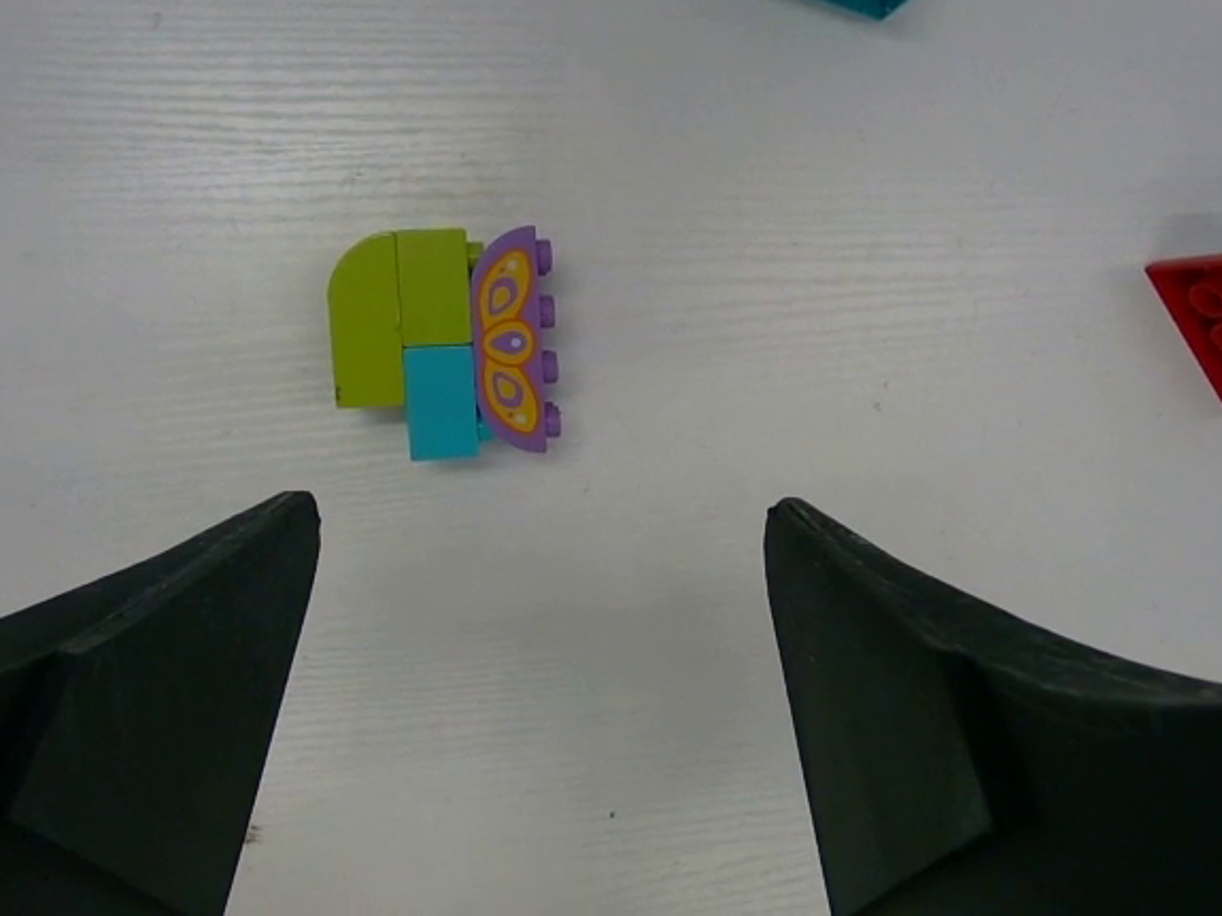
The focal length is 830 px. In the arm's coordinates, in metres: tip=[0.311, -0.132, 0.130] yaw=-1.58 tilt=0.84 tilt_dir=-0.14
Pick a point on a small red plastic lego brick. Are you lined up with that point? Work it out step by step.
Small red plastic lego brick: at (1203, 290)
Where the gripper would land if lowered straight down: (495, 455)
Offset right in the picture ≈ 0.229 m
Offset up in the picture ≈ 0.054 m
Picture right, in the arm's axes = (cos(yaw), sin(yaw)) = (cos(-1.58), sin(-1.58)) = (-0.009, -1.000)
Picture up, in the arm's axes = (-sin(yaw), cos(yaw)) = (1.000, -0.009)
Move = offset right · picture right + offset up · picture up = 0.229 · (-0.009, -1.000) + 0.054 · (1.000, -0.009) = (0.052, -0.229) m
New position = tip + move = (0.311, -0.132) + (0.052, -0.229) = (0.363, -0.361) m
Distance to move = √(0.052² + (-0.229)²) = 0.235 m
Lined up (within 0.02 m)? 0.235 ≥ 0.02, so no
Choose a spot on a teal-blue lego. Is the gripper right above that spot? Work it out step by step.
Teal-blue lego: at (438, 372)
Where the gripper would land if lowered straight down: (495, 455)
Offset right in the picture ≈ -0.018 m
Offset up in the picture ≈ 0.025 m
Picture right, in the arm's axes = (cos(yaw), sin(yaw)) = (cos(-1.58), sin(-1.58)) = (-0.009, -1.000)
Picture up, in the arm's axes = (-sin(yaw), cos(yaw)) = (1.000, -0.009)
Move = offset right · picture right + offset up · picture up = -0.018 · (-0.009, -1.000) + 0.025 · (1.000, -0.009) = (0.025, 0.018) m
New position = tip + move = (0.311, -0.132) + (0.025, 0.018) = (0.336, -0.114) m
Distance to move = √(0.025² + 0.018²) = 0.031 m
Lined up (within 0.02 m)? 0.031 ≥ 0.02, so no
